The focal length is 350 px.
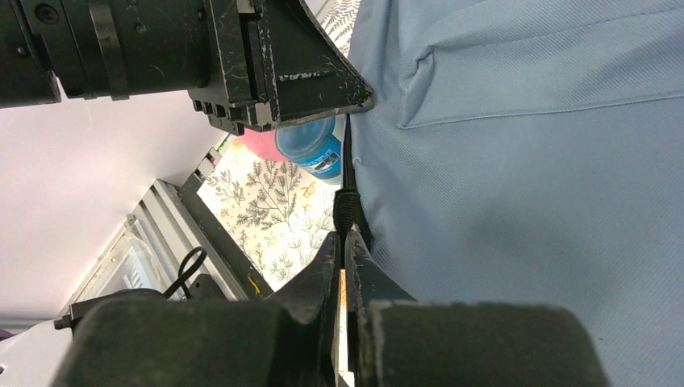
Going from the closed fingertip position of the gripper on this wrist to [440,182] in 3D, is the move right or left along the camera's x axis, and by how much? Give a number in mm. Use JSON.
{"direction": "right", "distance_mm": 59}

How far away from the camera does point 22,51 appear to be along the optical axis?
0.374 ft

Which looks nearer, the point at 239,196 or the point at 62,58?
the point at 62,58

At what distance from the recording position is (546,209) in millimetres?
185

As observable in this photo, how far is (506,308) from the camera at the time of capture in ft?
0.110

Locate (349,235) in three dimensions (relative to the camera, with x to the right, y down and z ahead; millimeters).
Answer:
(2, 15, 137)

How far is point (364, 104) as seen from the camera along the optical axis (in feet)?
0.718

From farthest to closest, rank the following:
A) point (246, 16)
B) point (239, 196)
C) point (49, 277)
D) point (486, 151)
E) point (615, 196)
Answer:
point (49, 277), point (239, 196), point (486, 151), point (615, 196), point (246, 16)

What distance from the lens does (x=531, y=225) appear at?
185 mm

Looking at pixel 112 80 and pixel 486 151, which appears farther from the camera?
pixel 486 151

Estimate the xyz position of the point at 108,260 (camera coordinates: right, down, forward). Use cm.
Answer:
(-36.5, 9.6, 53.2)

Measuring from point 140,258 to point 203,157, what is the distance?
17.0 cm

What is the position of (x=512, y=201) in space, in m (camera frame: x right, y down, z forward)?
(0.093, 0.002, 0.193)

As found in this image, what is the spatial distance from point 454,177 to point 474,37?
0.286ft

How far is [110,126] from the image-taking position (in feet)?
1.515

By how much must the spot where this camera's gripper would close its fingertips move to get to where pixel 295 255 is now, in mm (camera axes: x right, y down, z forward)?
(-51, 42, 214)

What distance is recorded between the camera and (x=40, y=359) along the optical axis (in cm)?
22.2

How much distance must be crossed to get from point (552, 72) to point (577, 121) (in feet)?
0.102

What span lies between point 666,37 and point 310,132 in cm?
23.9

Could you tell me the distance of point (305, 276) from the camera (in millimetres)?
96

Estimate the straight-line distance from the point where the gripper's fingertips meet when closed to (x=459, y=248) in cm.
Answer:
8.3

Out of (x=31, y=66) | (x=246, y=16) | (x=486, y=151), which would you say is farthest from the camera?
(x=486, y=151)

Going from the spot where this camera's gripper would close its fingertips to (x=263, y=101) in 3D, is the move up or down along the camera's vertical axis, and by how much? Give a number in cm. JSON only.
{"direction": "up", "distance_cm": 6.3}

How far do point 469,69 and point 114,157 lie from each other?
19.03 inches

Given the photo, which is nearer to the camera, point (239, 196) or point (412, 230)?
point (412, 230)

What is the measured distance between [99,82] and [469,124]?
0.625 feet

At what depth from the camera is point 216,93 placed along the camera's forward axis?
6.07 inches
